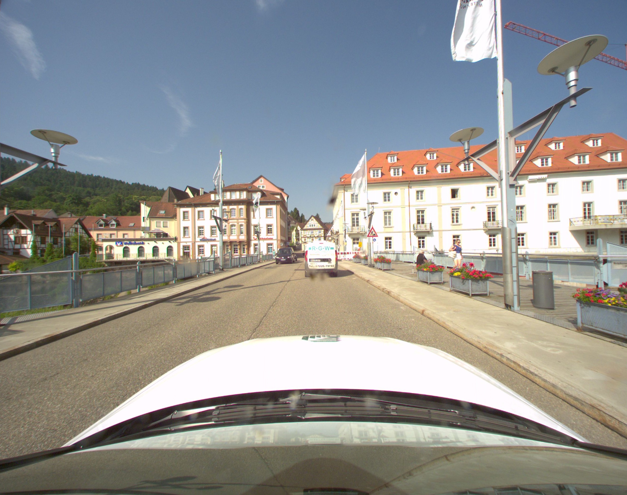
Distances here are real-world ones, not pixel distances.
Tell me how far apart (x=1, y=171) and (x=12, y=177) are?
0.69 ft

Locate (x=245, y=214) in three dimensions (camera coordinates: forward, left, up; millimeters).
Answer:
(42640, 13215, 5699)

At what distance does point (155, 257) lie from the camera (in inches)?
1716

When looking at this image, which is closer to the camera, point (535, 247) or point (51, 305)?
point (51, 305)

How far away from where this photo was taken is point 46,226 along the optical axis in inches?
1952

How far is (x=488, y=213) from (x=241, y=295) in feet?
114

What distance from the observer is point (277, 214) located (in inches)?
1709

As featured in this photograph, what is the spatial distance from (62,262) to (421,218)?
34017 mm

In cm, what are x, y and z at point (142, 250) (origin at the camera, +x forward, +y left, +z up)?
(4328, 3230, -74)

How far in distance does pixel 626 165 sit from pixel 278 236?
47848 millimetres

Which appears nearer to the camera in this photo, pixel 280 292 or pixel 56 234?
pixel 280 292

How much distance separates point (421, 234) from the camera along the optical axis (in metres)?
32.3

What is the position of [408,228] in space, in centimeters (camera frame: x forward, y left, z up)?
(3257, -1254, 239)

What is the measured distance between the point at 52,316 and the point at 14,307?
102cm

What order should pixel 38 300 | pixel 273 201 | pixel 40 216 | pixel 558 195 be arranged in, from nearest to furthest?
1. pixel 38 300
2. pixel 558 195
3. pixel 273 201
4. pixel 40 216

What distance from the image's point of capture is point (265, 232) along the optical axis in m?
43.5

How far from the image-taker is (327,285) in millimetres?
9430

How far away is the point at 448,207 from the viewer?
104 ft

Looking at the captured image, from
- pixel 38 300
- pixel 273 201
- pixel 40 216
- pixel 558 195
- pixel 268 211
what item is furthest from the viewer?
pixel 40 216

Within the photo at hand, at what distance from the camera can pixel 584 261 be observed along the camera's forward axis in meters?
7.21

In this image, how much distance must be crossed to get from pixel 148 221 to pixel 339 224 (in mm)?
46835

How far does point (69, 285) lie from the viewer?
621cm
